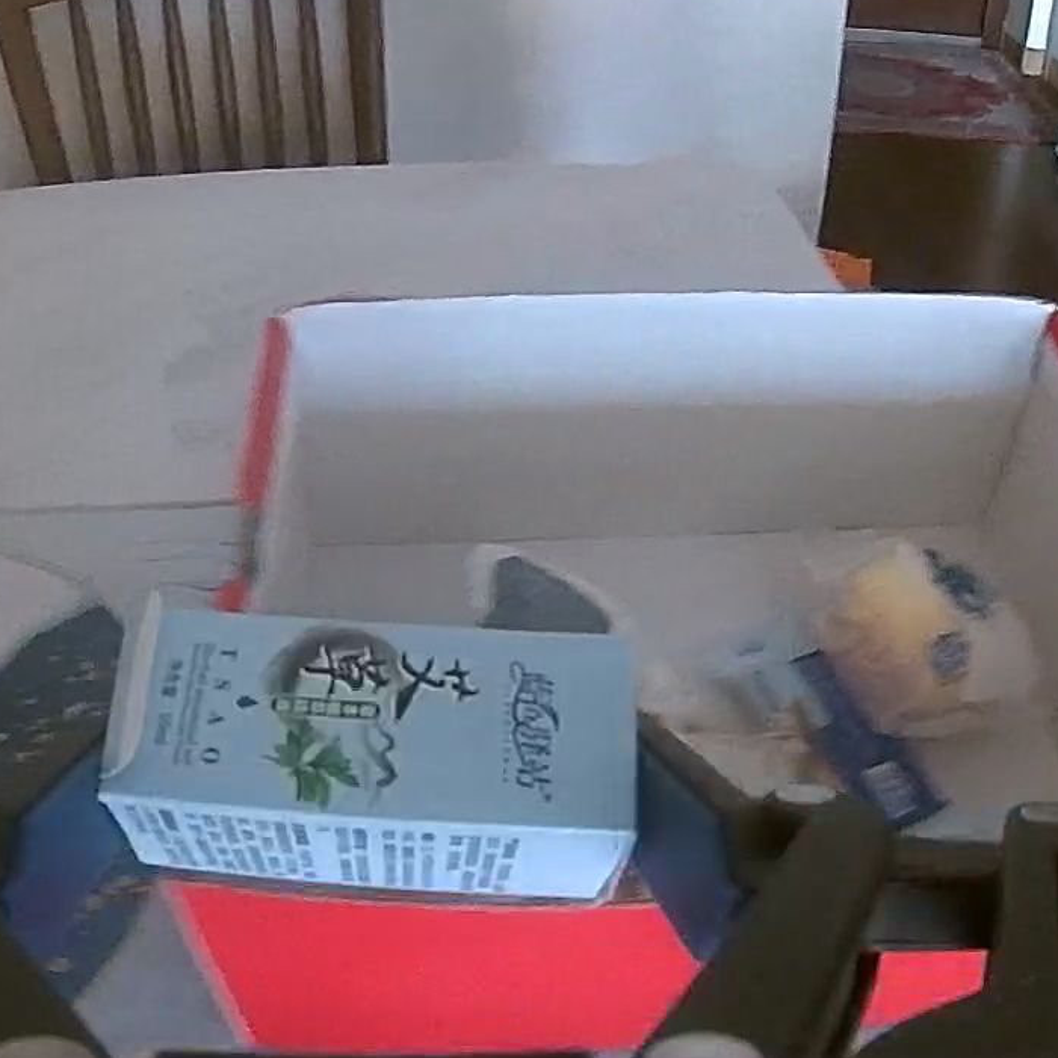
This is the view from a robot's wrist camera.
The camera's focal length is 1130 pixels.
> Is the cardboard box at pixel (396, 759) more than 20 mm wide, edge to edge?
Yep.
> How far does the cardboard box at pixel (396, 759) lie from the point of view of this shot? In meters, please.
0.128 m.
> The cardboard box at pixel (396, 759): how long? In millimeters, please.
63 mm.
